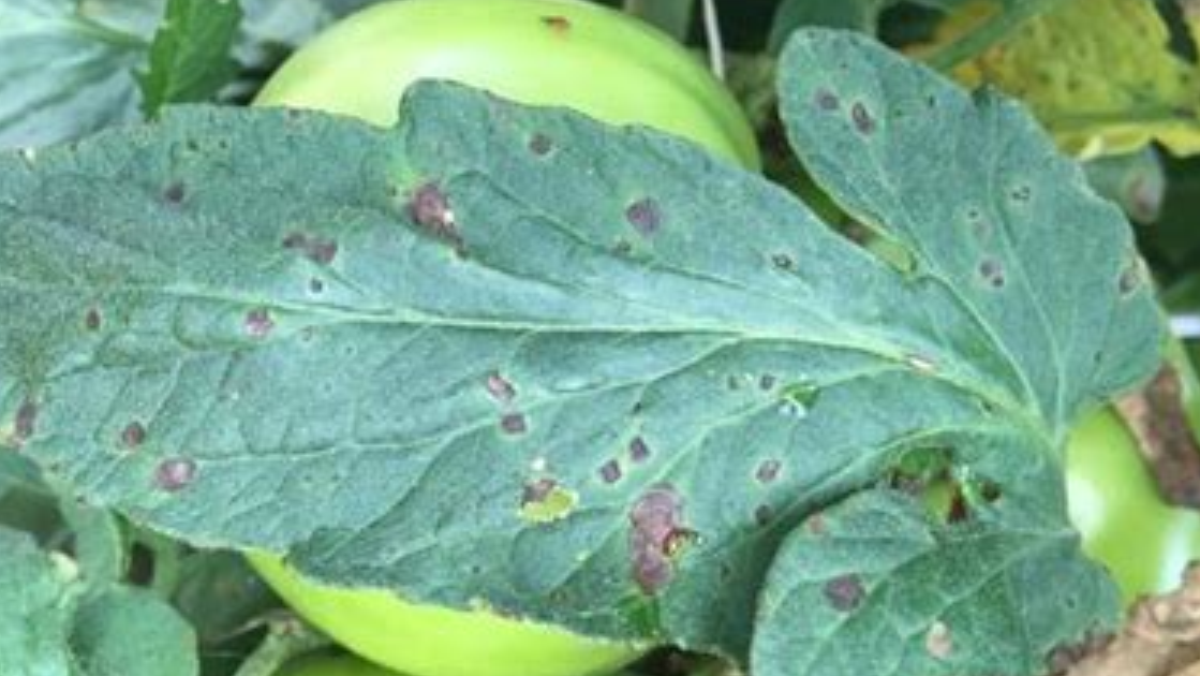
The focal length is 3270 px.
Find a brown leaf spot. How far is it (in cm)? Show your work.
Location: (657, 539)
Edge pixels: (648, 593), (664, 487)
Size in pixels = √((664 - 648)² + (593 - 487)²) = 107 px
Actual size ≈ 1.0 cm
Distance = focal length · actual size / size in pixels = 3270 · 1.0 / 107 = 30.6 cm
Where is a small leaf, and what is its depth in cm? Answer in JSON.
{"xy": [1092, 72], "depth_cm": 41.3}
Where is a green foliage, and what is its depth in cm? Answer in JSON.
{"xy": [194, 20], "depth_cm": 35.6}
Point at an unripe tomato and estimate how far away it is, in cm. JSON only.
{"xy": [522, 75], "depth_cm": 34.5}
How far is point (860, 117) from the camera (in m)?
0.325
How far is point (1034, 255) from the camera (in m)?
0.331
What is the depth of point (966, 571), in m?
0.316
